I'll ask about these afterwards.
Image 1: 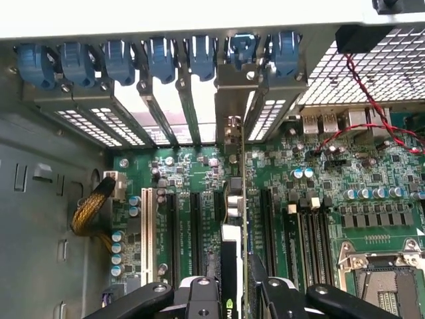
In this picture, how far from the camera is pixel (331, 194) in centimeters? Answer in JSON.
{"answer_cm": 23.3}
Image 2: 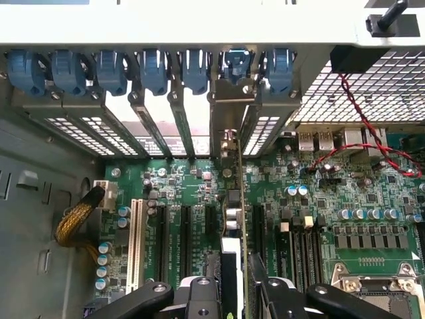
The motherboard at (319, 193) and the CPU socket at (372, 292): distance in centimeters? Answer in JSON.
{"answer_cm": 8.9}
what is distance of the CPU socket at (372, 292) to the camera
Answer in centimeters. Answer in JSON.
{"answer_cm": 21.2}
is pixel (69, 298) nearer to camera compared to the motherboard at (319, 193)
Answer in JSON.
{"answer": true}
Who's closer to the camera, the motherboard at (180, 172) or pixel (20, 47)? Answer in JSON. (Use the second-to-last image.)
{"answer": "pixel (20, 47)"}
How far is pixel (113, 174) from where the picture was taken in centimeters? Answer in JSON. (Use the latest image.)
{"answer_cm": 23.4}
